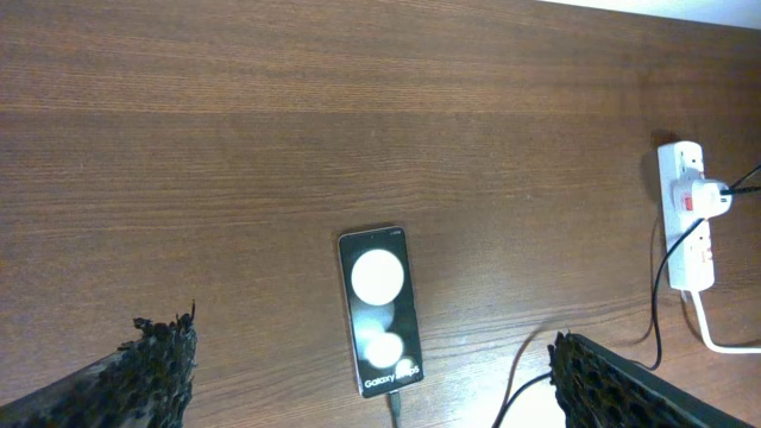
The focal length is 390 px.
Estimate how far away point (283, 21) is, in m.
0.378
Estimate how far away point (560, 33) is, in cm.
49.9
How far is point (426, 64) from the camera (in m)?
0.430
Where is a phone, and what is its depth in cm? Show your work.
Location: (371, 249)
Opposite edges: (370, 231), (393, 389)
Size in pixels = sqrt((393 - 370)^2 + (389 - 231)^2) = 160 px
Real size: about 16.4 cm
Distance = focal length * real size / size in pixels = 390 * 16.4 / 160 = 40.0 cm
